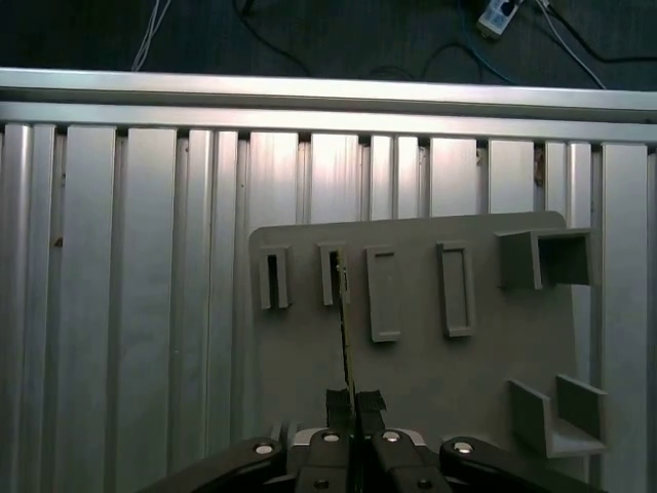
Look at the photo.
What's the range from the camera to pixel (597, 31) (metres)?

1.162 metres

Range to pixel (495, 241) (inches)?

10.4 inches

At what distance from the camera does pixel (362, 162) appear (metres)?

0.273 metres

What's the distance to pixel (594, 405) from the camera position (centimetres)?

22.8 centimetres

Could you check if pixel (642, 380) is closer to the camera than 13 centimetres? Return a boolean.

false

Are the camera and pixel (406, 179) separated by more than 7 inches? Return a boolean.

true

